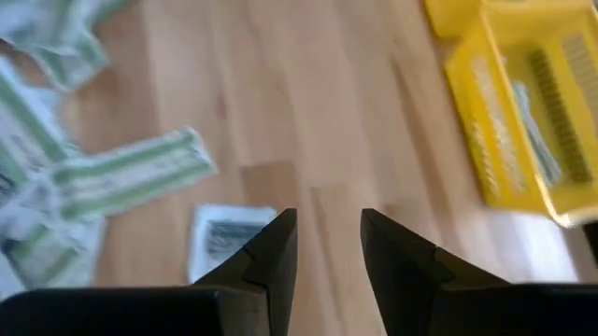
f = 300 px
How far apart sideways are the gripper tips and the green-white strip packet @ (106,182), and in what direction?
Answer: Around 124 mm left.
Advance the TCP 29 mm along its approach direction: would it remain short of the green-white strip packet @ (106,182)?
Answer: yes
Are your fingers closer to the yellow bin @ (528,42) or the small white packet @ (227,224)?
Answer: Looks like the small white packet.
